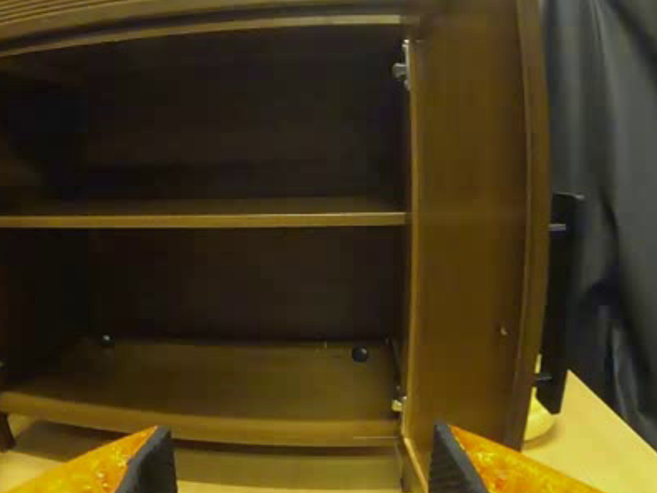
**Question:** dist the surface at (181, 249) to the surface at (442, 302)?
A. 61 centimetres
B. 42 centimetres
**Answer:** A.

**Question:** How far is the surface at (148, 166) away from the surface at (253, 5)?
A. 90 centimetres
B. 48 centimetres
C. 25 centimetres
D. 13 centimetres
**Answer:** B.

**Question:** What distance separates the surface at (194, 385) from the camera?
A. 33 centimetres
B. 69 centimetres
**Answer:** B.

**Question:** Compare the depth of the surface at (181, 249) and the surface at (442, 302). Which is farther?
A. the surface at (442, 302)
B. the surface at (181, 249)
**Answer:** B.

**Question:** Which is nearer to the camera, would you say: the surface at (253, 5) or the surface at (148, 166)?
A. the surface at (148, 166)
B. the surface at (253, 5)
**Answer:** B.

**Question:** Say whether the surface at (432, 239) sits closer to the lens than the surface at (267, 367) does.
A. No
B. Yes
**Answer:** B.

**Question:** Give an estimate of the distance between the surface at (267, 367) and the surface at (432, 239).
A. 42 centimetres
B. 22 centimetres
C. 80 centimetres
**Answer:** A.

